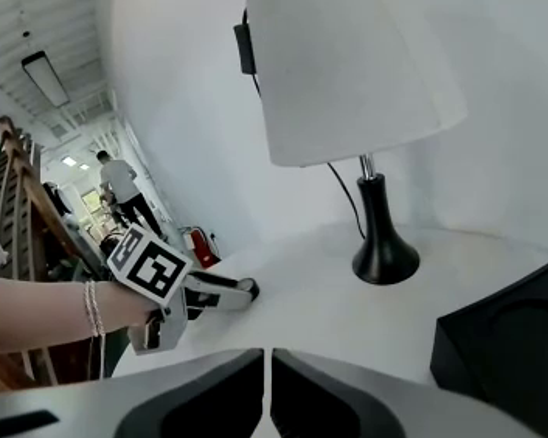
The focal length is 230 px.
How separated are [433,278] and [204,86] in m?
0.809

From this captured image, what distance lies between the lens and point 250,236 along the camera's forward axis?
43.19 inches

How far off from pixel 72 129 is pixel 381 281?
15.594 feet

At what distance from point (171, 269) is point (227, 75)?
554 mm

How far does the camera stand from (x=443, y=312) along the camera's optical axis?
8.58 inches

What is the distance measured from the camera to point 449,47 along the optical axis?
21.0 centimetres

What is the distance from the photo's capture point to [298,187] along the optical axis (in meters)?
0.603

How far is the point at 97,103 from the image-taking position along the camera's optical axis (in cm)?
303.2

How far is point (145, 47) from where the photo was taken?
926 millimetres

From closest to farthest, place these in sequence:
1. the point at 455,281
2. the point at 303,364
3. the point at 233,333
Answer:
the point at 303,364, the point at 455,281, the point at 233,333

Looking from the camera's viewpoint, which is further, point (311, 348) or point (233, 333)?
point (233, 333)

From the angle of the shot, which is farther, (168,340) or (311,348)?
(168,340)

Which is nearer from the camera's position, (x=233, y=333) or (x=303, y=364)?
(x=303, y=364)

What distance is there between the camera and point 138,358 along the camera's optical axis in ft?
1.071

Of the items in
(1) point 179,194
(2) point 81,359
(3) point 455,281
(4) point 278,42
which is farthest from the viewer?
(1) point 179,194

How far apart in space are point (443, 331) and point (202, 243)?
74.95 inches

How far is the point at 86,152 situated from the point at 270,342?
4.642m

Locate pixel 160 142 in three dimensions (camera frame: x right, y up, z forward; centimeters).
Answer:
(-81.4, 56.4, 156.7)

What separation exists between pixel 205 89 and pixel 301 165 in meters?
0.690

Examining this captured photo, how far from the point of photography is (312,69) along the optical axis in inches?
6.32

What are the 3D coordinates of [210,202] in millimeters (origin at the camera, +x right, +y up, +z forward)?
(-372, 98, 1344)

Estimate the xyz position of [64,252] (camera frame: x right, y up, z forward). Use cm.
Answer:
(-238.3, -34.3, 211.3)

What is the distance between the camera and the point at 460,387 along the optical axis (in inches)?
4.45
